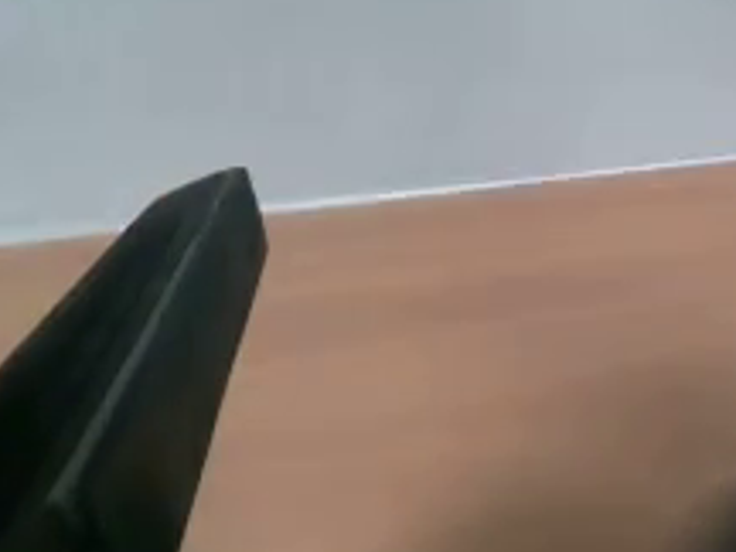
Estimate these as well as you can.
depth from camera for the surface at (584, 240)
75 cm
Is the camera more than 60 cm away from the surface at (284, 114)?
yes
50 cm — is the surface at (533, 120) closer than that to the camera?
no
Checking: how far is the surface at (580, 32) from my camera right now?
78 cm
